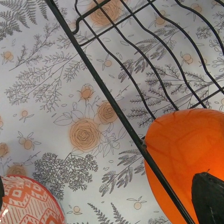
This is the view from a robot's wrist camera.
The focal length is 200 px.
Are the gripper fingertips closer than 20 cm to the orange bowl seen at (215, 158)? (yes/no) yes
